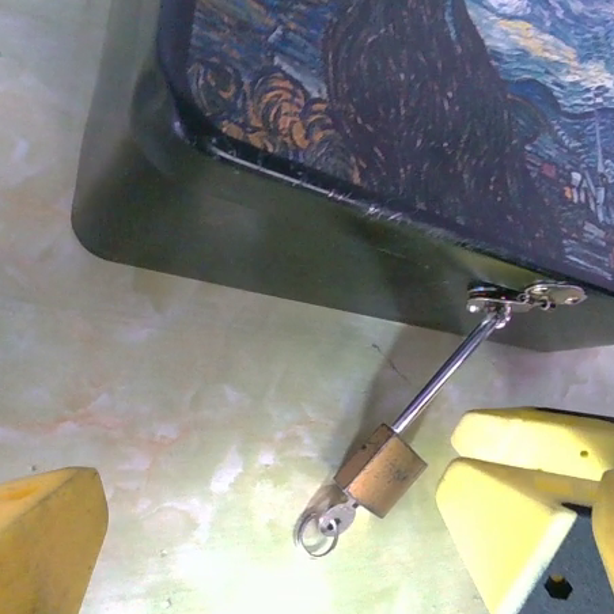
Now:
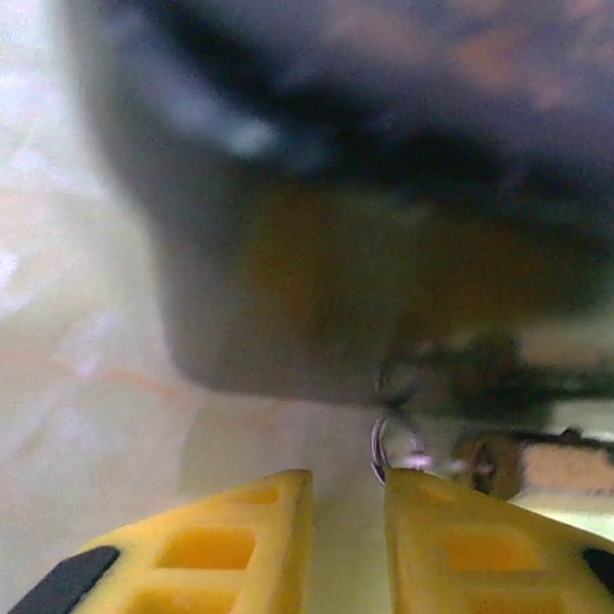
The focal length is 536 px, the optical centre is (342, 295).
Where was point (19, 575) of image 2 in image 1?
[44, 324]
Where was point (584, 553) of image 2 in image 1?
on the gripper
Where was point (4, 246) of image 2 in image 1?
[19, 134]
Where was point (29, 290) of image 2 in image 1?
[37, 164]
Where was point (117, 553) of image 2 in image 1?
on the gripper
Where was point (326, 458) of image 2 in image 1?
[213, 282]
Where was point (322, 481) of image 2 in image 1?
[211, 294]
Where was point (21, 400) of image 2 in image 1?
[37, 229]
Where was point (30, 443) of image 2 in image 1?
[45, 254]
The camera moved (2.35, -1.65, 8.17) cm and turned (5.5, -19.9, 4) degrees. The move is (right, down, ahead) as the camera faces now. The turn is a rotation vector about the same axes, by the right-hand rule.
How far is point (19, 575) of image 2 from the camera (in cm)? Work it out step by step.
In image 1: (44, 324)
Lens distortion: small
With the camera's turn undone = (44, 324) rotated by (-5.5, 19.9, -4) degrees = (258, 383)
Parallax in x = 258 - 19 = 239 px
Pixels from centre = 258 - 342 = -84 px
Depth = (focal length · move right - pixels from centre · move ahead) / parallax = (536 · 2.35 - (-84) · 8.17) / 239 = (1259.6 - (-686.28)) / 239 = 1945.88 / 239 = 8.1 cm
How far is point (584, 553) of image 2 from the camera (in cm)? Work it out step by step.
In image 1: it moves with the camera, so can't triangulate
Depth by eye ≈ 6.2 cm
